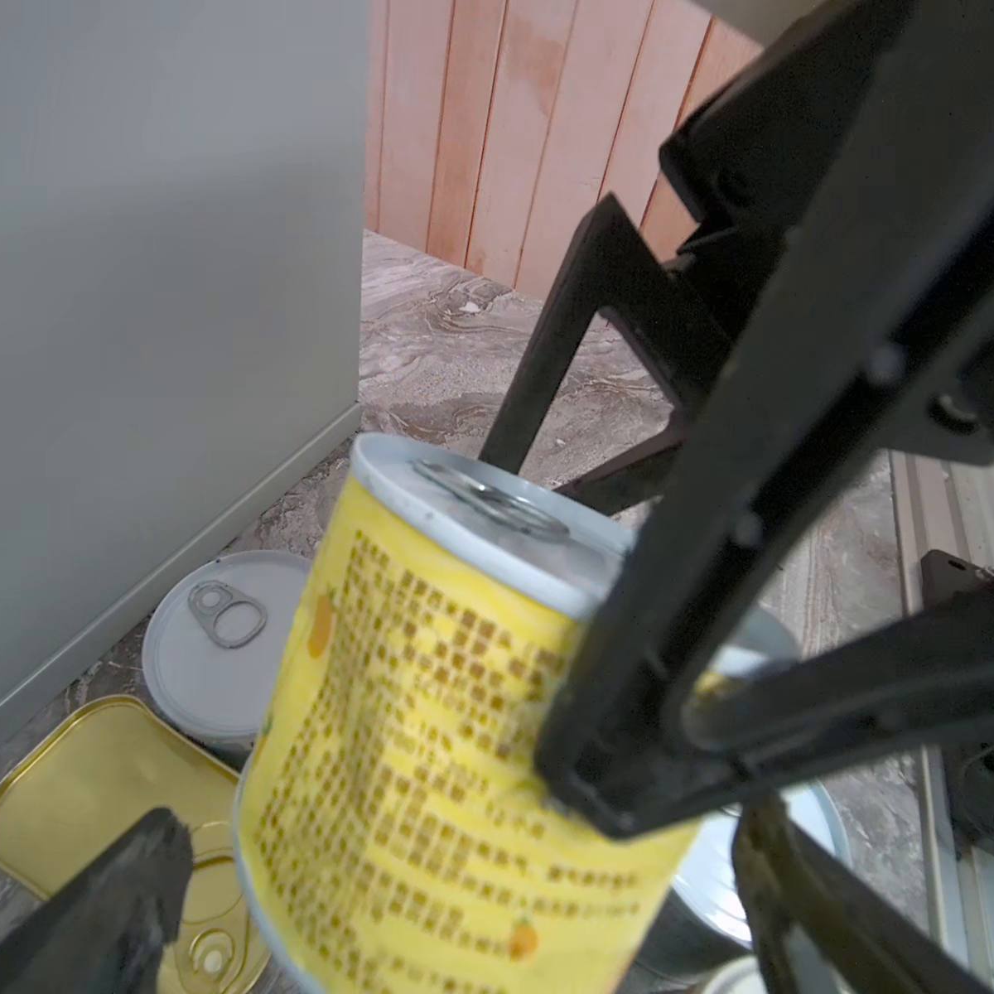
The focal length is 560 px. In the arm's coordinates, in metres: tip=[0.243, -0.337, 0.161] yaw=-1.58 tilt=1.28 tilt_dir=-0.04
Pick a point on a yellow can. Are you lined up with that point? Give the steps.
Yellow can: pixel (418, 878)
Where the gripper would land, going straight down: (450, 834)
Gap right in the picture ~ -0.007 m
Gap up in the picture ~ -0.013 m
Picture right, in the arm's axes = (cos(yaw), sin(yaw)) = (cos(-1.58), sin(-1.58)) = (-0.009, -1.000)
Picture up, in the arm's axes = (-sin(yaw), cos(yaw)) = (1.000, -0.009)
Move = gap right * picture right + gap up * picture up = -0.007 * (-0.009, -1.000) + (-0.013) * (1.000, -0.009) = (-0.013, 0.007) m
Goal = tip + move = (0.243, -0.337) + (-0.013, 0.007) = (0.230, -0.330) m
Length of the move = sqrt((-0.013)**2 + 0.007**2) = 0.015 m
Lined up (within 0.02 m)? 0.015 < 0.02, so yes
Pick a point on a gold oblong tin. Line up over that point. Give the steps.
Gold oblong tin: pixel (115, 764)
Where the gripper would land, going straight down: (450, 834)
Gap right in the picture ~ -0.102 m
Gap up in the picture ~ 0.049 m
Picture right, in the arm's axes = (cos(yaw), sin(yaw)) = (cos(-1.58), sin(-1.58)) = (-0.009, -1.000)
Picture up, in the arm's axes = (-sin(yaw), cos(yaw)) = (1.000, -0.009)
Move = gap right * picture right + gap up * picture up = -0.102 * (-0.009, -1.000) + 0.049 * (1.000, -0.009) = (0.050, 0.102) m
Goal = tip + move = (0.243, -0.337) + (0.050, 0.102) = (0.293, -0.235) m
Length of the move = sqrt(0.050**2 + 0.102**2) = 0.114 m
Already lined up (within 0.02 m)? 0.114 >= 0.02, so no
